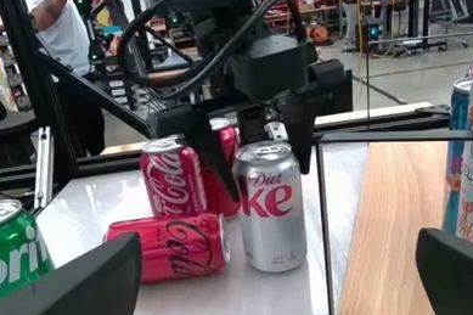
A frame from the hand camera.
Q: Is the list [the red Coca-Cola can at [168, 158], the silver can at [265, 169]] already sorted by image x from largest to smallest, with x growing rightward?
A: no
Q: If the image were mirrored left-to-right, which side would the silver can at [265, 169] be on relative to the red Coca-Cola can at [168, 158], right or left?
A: left
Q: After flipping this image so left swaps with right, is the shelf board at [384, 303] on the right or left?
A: left
